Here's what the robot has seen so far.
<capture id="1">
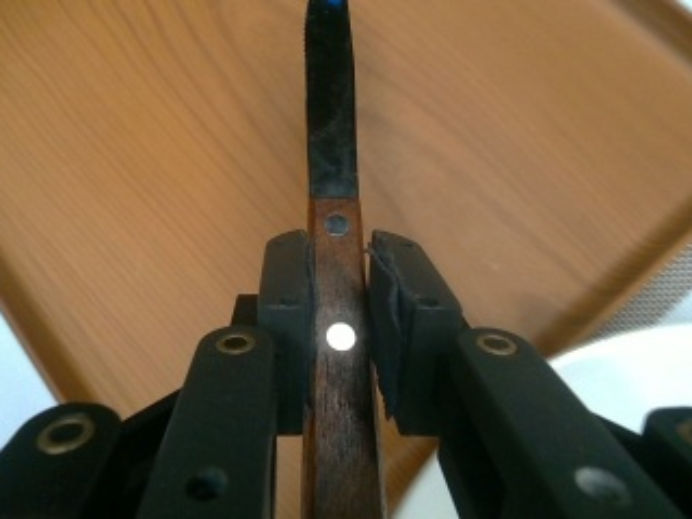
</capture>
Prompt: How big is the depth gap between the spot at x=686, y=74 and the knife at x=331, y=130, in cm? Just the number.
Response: 7.0

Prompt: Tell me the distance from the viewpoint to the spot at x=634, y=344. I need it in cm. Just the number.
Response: 13.4

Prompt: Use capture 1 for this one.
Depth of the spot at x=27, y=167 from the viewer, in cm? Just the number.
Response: 17.4

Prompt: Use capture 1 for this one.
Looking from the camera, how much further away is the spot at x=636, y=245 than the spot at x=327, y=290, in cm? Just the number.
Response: 7.7

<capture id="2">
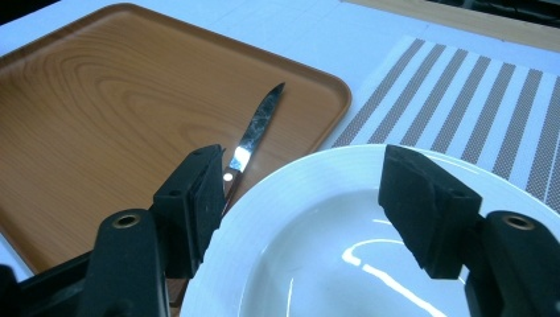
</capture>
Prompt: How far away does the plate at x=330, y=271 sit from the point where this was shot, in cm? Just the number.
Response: 17.0

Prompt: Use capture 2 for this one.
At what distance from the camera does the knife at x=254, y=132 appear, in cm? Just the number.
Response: 24.2

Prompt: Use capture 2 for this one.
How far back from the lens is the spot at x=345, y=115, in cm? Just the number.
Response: 25.9

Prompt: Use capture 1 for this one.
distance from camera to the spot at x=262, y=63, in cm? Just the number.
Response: 18.8

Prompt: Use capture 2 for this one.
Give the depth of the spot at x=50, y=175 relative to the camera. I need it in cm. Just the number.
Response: 23.5

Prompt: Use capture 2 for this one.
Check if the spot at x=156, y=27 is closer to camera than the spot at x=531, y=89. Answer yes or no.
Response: No

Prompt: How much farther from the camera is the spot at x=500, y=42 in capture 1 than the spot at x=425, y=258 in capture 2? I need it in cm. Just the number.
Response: 11.7

